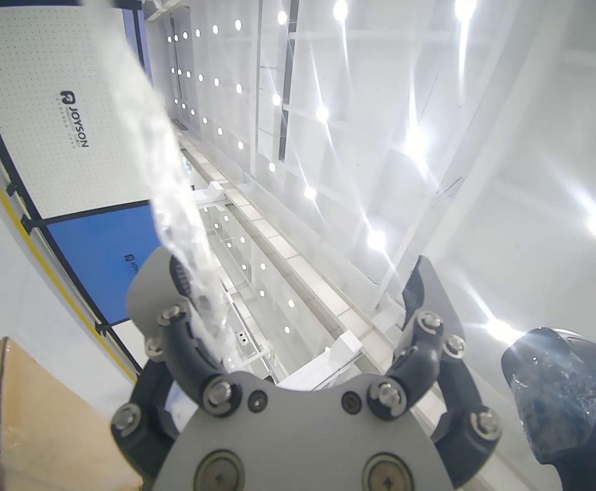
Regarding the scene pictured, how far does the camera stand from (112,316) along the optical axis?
2.430 m

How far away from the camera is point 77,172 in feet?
5.299

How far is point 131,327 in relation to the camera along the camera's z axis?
2.623 metres

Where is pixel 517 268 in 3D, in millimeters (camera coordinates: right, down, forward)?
(3281, 373, 3269)

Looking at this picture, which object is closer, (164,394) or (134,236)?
(164,394)

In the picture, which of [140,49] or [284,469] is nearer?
[284,469]

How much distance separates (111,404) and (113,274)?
1.340 meters

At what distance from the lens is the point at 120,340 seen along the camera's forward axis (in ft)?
8.618

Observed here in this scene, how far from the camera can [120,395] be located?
238.1 cm

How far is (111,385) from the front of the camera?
225.1 centimetres

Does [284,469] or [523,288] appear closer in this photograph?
[284,469]

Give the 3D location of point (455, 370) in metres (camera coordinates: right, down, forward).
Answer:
(0.053, 0.044, 0.075)

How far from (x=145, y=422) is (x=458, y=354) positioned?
0.104m

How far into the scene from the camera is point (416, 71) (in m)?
3.497

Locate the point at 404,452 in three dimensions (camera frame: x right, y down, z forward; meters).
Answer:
(0.022, 0.047, 0.047)

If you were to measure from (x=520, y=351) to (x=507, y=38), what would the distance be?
14.262 feet

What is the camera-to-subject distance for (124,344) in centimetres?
268.2

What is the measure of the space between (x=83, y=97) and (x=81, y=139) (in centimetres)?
29.2

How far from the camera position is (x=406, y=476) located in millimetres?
44

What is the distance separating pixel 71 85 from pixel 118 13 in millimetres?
570

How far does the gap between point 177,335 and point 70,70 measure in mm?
2290

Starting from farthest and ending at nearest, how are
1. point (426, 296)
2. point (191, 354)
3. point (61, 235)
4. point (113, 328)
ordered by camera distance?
point (113, 328) > point (61, 235) > point (426, 296) > point (191, 354)

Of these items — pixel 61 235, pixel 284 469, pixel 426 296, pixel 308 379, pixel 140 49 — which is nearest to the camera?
pixel 284 469
